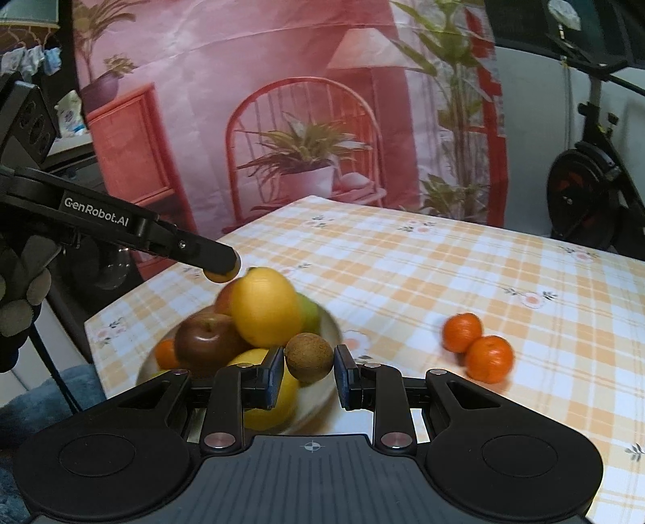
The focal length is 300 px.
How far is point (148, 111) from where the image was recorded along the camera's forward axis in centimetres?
56.6

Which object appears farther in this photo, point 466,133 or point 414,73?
point 466,133

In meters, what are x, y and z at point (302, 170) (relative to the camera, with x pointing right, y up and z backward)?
(-0.018, 0.288, -0.741)

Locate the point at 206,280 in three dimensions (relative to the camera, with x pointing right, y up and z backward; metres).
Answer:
(-0.160, 0.003, -0.447)

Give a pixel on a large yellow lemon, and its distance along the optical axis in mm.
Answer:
[266,306], 211 mm

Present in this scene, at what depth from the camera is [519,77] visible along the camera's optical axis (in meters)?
0.879

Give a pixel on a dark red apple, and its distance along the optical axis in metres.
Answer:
[206,343], 0.221 metres

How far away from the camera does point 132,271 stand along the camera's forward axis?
3.618ft

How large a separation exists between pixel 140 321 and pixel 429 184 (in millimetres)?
829

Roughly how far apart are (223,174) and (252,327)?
0.604 m

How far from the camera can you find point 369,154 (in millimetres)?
754

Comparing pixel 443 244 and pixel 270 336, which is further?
pixel 443 244

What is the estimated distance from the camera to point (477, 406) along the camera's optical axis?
7.0cm

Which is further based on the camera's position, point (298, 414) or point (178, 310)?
point (178, 310)

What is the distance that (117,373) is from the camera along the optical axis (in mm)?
292

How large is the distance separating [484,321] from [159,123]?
762mm

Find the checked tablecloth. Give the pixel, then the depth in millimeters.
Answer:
(423,273), 350 millimeters

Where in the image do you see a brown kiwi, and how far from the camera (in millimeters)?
(309, 357), 134 millimeters

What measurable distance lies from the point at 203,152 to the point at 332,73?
0.383 metres

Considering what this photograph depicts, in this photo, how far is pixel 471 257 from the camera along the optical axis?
1.184 feet

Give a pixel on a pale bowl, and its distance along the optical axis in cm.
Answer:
(333,327), 26.2 cm

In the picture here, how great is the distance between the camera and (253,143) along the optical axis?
68.1 cm
